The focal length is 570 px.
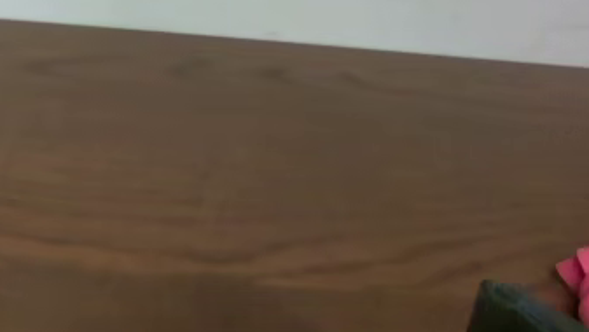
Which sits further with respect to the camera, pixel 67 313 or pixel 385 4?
pixel 385 4

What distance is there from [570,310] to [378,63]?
12.43 inches

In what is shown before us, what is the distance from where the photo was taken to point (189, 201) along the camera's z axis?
375mm

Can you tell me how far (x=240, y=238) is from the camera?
358 millimetres

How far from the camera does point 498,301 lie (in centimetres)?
9.7

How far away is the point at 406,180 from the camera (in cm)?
44.4

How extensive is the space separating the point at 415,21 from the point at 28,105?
0.409 meters

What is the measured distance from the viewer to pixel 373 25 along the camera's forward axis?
623mm

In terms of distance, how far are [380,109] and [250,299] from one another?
26.4cm

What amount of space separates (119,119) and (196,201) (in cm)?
11.4

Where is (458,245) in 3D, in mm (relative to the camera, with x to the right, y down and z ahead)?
(102, 50, 395)

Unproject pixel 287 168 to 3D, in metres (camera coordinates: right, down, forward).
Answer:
(-0.007, 0.001, 0.429)

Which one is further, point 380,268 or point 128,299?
point 380,268

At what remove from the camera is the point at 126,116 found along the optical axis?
17.43 inches

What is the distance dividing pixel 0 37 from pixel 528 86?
0.537m

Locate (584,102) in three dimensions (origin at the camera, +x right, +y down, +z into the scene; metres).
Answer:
(0.281, -0.065, 0.616)

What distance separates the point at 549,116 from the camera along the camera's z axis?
0.576m

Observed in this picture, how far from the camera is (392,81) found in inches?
23.00

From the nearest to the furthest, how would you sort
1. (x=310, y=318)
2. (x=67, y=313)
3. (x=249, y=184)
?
(x=67, y=313), (x=310, y=318), (x=249, y=184)

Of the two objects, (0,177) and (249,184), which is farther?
(249,184)

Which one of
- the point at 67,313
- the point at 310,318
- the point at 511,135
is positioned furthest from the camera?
the point at 511,135

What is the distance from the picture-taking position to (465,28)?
2.111ft

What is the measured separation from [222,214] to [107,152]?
3.98 inches
